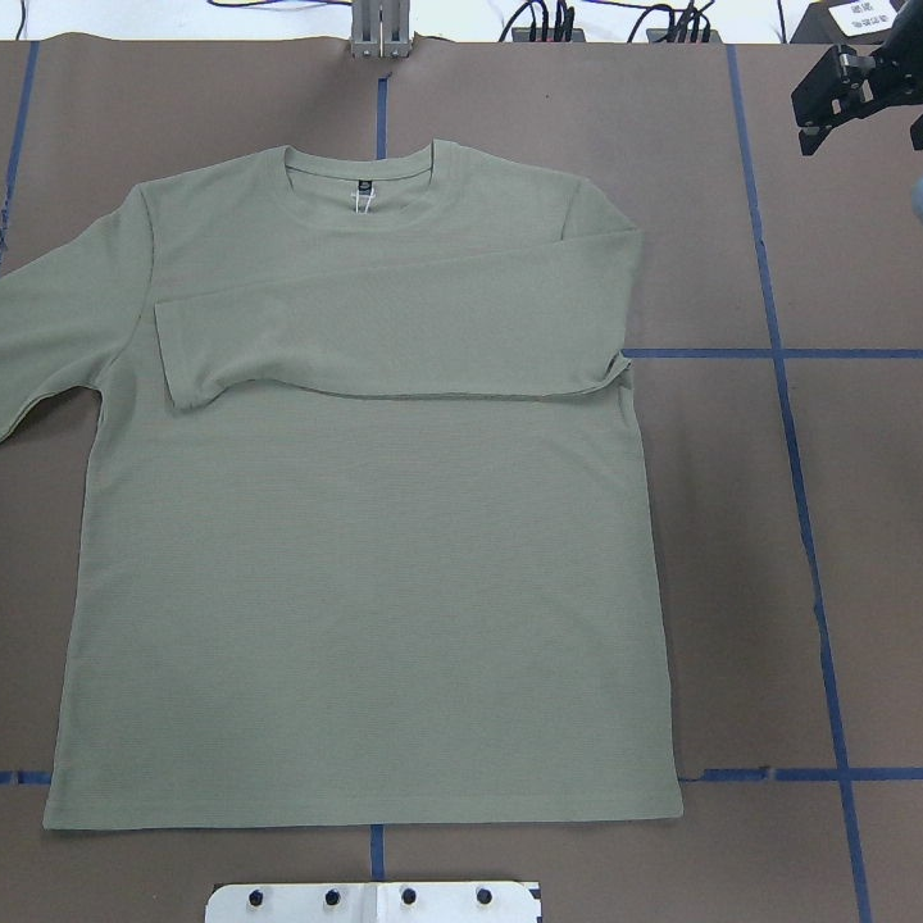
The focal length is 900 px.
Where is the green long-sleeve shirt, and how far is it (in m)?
(357, 514), 0.834 m
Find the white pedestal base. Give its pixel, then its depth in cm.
(227, 903), 70.9 cm
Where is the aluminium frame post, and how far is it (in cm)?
(380, 28), 99.7 cm
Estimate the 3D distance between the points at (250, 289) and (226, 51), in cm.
31.9
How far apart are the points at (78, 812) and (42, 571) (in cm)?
21.3
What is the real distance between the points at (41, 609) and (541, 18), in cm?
92.5
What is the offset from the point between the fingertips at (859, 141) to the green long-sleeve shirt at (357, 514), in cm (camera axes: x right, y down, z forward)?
-41.0, 30.7, 11.2
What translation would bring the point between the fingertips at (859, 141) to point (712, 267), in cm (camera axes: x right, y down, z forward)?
-4.5, 5.5, 21.5
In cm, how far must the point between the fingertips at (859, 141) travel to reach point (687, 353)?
24.5
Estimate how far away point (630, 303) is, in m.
0.916
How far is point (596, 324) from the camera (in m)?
0.892
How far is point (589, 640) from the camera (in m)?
0.796
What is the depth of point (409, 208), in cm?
95.1
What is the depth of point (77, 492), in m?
0.842
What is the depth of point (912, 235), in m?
0.956
